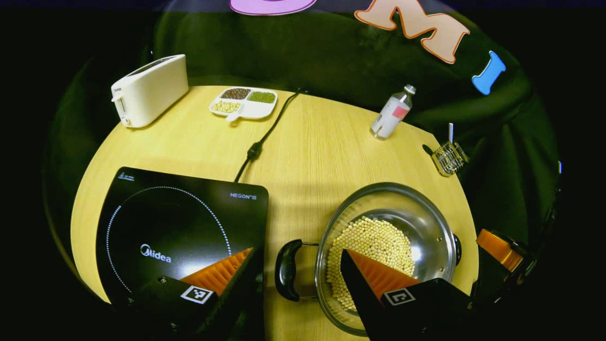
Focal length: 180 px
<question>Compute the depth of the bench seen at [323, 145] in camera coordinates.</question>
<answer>38.3 cm</answer>
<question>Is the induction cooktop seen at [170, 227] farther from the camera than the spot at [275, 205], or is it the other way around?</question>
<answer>the spot at [275, 205]</answer>
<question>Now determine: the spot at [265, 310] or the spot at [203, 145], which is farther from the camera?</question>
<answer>the spot at [203, 145]</answer>
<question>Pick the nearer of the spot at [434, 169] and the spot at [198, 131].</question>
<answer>the spot at [198, 131]</answer>
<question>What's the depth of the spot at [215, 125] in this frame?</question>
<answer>34.5 cm</answer>
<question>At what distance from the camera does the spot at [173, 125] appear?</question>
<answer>31.8 cm</answer>
